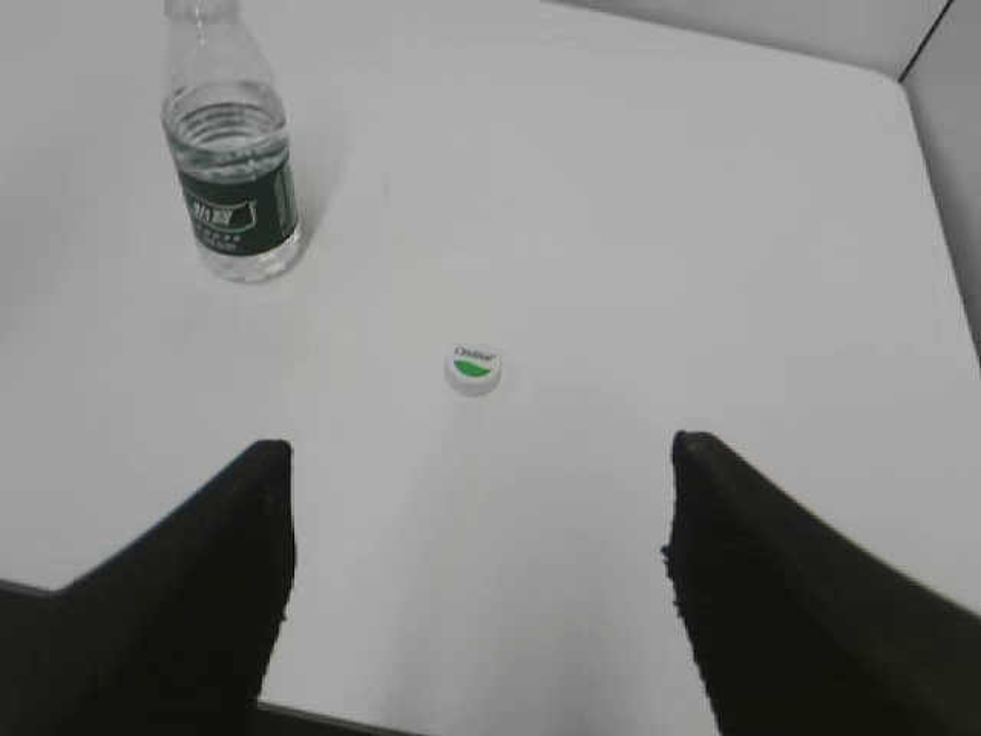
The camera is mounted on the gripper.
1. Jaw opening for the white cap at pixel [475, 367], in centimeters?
3.2 cm
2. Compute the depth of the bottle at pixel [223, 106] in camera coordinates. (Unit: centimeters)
It's 37.0 cm away.
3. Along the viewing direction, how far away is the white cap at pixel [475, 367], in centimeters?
Its depth is about 42.0 cm.
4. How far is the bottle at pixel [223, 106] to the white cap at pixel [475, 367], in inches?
I'd say 7.3 in.
